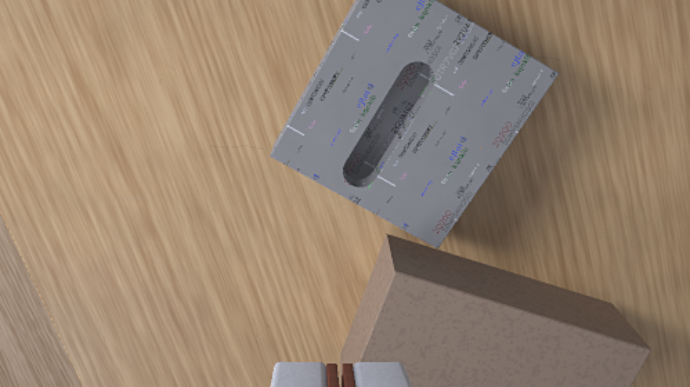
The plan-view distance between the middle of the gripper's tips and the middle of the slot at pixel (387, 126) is 31 millimetres.
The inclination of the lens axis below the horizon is 72 degrees.
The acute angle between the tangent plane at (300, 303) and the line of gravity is 90 degrees.
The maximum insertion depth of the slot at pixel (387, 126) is 17 millimetres.
